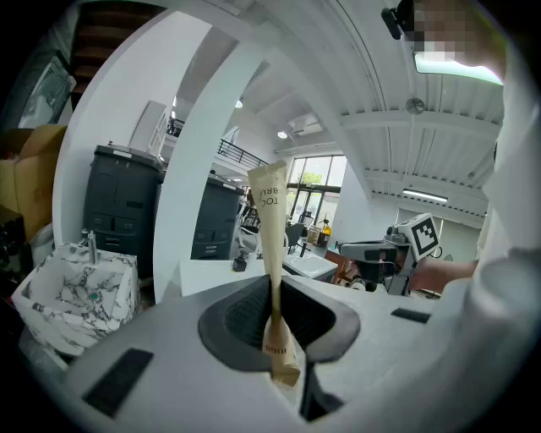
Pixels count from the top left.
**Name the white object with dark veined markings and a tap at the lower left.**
A marble-patterned sink

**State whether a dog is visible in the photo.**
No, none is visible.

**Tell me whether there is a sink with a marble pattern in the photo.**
Yes, there is a marble-patterned sink on the left.

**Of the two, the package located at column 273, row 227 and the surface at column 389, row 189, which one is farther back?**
The surface at column 389, row 189.

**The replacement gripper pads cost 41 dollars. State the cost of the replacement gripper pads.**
41 dollars

